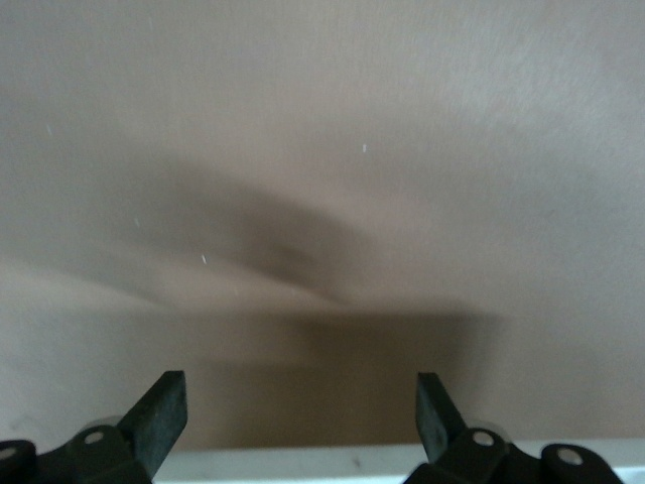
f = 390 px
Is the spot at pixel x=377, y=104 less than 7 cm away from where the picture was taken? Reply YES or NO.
NO
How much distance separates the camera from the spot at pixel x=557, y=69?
15.7 cm
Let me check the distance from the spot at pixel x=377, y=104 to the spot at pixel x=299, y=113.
3.3 cm
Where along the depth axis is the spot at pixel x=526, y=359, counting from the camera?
23.5 cm
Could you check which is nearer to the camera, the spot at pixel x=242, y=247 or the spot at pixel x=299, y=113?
The spot at pixel x=299, y=113
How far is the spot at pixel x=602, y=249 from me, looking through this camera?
19.9 cm
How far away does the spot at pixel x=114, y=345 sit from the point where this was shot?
22.2 cm
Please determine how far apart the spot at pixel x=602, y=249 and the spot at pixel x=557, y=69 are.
9.7 cm
